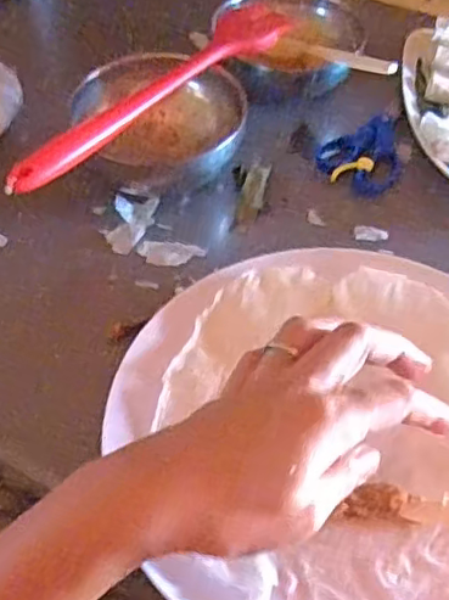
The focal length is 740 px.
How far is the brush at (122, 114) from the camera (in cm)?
47.6
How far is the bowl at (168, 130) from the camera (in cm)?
50.9
